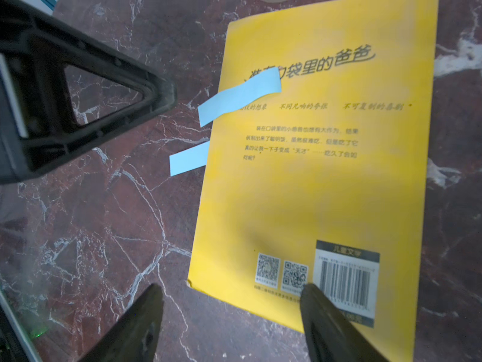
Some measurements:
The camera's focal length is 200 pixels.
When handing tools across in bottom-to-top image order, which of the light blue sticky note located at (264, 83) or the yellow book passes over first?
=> The yellow book.
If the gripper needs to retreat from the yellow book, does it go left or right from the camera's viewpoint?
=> Left.
